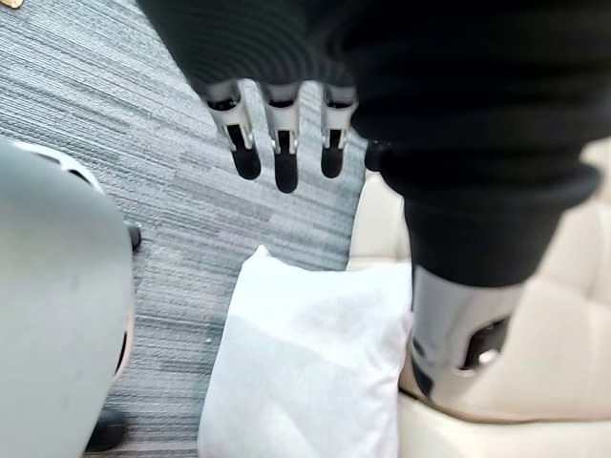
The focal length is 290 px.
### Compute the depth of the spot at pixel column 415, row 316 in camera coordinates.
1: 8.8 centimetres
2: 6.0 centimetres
1

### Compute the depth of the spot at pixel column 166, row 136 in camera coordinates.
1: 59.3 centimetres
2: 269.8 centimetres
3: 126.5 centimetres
1

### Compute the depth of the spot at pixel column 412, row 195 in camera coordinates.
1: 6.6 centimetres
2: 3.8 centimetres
1

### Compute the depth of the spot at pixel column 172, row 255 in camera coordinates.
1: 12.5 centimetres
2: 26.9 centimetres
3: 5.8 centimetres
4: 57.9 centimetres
4

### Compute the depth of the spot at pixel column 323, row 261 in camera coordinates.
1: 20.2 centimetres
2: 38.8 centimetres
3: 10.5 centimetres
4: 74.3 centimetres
4

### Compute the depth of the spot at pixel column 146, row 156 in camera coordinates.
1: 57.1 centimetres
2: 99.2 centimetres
1

